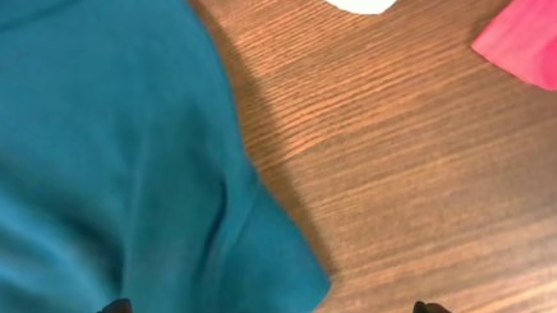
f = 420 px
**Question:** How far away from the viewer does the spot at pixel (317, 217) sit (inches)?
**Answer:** 9.5 inches

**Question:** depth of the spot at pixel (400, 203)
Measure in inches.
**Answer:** 9.2 inches

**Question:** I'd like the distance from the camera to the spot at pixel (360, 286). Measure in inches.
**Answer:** 9.4 inches

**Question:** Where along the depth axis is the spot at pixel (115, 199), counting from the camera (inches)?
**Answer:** 10.4 inches

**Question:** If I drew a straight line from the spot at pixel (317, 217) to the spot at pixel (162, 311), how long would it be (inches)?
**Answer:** 4.5 inches

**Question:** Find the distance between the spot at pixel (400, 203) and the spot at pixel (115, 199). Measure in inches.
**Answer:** 6.9 inches

